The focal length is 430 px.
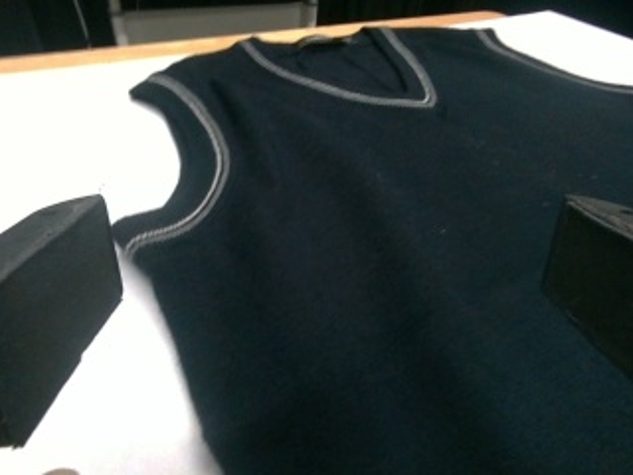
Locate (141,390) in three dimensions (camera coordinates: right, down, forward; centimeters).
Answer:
(-6.1, 5.3, 14.8)

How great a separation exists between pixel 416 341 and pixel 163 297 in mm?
102

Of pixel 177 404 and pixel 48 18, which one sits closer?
pixel 177 404

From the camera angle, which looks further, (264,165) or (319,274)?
(264,165)

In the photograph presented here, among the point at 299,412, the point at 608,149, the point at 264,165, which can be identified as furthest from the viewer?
the point at 608,149

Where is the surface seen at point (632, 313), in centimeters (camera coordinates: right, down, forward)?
(5.1, 1.2, 7.0)

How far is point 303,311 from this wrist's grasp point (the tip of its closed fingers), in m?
0.070

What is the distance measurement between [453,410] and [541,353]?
0.049 metres

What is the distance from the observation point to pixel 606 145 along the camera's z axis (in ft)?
0.999

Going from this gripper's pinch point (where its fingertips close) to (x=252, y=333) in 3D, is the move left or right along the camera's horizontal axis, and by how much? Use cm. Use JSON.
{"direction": "left", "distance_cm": 2.7}

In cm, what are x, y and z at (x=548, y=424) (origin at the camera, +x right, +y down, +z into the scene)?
(7.8, 6.3, 14.4)

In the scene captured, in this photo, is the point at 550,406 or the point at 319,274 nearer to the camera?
the point at 550,406

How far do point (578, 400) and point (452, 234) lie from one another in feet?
0.299

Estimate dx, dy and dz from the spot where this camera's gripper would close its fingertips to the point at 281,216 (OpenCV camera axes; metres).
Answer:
(-0.020, -0.006, 0.105)

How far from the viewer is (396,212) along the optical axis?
225 mm

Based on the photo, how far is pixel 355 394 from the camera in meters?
0.145

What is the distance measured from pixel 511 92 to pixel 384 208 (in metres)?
0.208

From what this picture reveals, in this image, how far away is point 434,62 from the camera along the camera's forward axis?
0.412 m

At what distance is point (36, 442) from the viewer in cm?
13.2

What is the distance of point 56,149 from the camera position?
254 mm

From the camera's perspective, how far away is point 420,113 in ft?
1.019

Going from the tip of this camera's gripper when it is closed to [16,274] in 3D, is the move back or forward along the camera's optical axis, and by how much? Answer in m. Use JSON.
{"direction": "back", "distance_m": 0.047}

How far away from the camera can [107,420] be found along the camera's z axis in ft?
0.457

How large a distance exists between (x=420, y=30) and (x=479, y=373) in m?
0.435

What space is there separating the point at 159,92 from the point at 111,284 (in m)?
0.265

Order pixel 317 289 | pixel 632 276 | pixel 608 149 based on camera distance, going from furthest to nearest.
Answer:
pixel 608 149
pixel 317 289
pixel 632 276

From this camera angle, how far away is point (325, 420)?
0.457ft
